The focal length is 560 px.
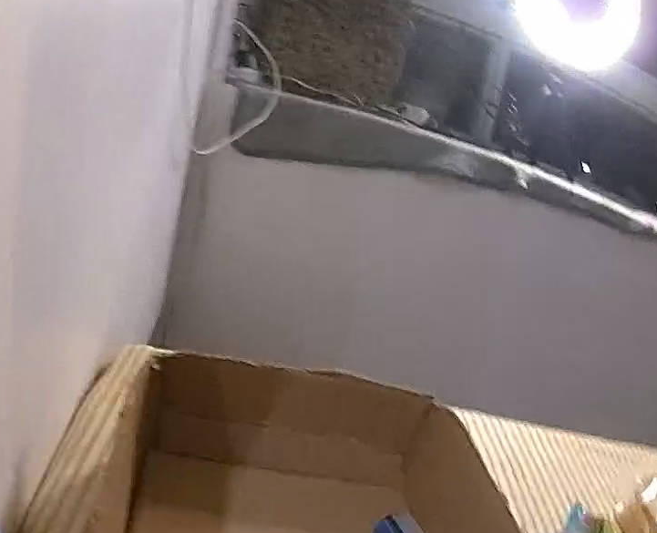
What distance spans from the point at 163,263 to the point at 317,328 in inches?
10.55

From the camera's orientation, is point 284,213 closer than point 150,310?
No

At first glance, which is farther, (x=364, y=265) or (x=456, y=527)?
(x=364, y=265)

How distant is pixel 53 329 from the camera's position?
0.234 meters

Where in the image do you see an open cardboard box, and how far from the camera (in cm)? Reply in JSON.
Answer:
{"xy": [461, 456], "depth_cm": 26.7}

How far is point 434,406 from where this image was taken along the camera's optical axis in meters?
0.297

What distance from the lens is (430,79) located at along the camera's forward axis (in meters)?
1.434

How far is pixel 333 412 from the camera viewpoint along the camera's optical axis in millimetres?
296

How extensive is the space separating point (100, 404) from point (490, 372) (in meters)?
0.726

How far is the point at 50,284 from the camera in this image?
217 millimetres

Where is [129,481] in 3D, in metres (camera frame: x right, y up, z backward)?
(-0.087, -0.096, -0.227)

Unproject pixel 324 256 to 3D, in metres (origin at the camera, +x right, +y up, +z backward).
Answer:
(-0.005, 0.014, -0.808)

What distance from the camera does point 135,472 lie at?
0.784 feet

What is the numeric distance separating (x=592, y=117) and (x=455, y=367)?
3.554 feet

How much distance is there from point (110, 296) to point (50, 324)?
15.0 centimetres

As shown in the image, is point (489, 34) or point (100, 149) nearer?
point (100, 149)

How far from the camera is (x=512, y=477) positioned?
0.363 meters

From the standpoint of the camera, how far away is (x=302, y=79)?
1343 millimetres
